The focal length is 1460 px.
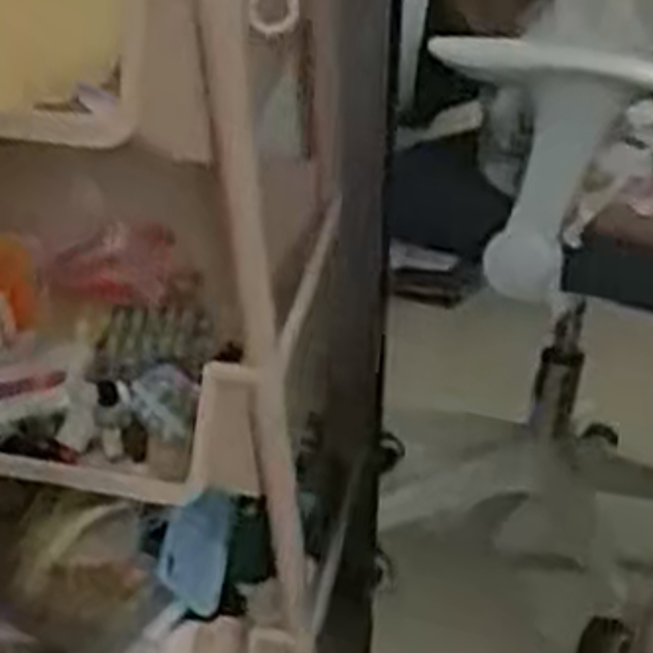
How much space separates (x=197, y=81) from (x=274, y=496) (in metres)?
0.364

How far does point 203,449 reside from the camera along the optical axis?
104.1 centimetres

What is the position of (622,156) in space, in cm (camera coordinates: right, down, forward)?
(31.4, -17.9, 157.4)

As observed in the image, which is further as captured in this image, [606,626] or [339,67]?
[606,626]

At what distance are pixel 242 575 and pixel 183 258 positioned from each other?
1.025 feet

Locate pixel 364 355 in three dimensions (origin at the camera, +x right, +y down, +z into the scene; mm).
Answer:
(32, 25, 1243)

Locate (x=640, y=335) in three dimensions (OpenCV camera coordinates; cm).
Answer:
(47.0, 1.4, 220.0)

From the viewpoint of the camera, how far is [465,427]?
2.211 meters

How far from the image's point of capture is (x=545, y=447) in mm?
2080

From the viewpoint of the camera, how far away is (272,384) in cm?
98.8

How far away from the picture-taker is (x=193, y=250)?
1.236m

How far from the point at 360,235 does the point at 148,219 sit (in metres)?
0.182

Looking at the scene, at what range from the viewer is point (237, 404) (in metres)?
1.007

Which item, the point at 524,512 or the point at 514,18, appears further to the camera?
the point at 524,512

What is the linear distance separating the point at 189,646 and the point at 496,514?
0.794 meters

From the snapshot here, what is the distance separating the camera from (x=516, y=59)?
1.468 meters

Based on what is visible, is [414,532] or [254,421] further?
[414,532]

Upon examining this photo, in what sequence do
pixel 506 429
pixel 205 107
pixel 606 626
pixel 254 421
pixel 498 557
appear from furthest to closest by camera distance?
pixel 506 429, pixel 498 557, pixel 606 626, pixel 254 421, pixel 205 107

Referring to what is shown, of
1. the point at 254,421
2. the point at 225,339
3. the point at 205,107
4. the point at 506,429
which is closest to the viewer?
the point at 205,107

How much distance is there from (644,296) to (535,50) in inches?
13.96

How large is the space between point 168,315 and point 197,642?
296 mm

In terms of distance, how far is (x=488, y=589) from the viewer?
1.903 m

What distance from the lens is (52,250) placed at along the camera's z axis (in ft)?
4.132
